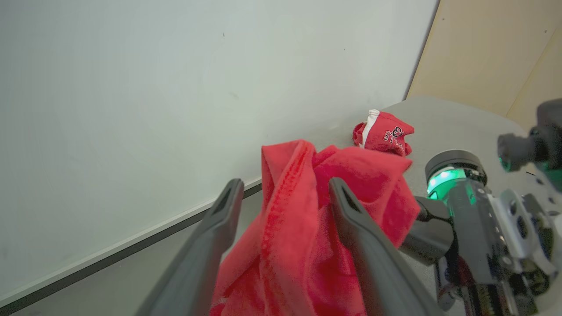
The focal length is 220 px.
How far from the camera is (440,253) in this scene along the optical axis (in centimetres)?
13.1

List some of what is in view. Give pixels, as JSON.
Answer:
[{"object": "cloth", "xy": [290, 228]}]

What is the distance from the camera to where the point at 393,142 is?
1.534ft
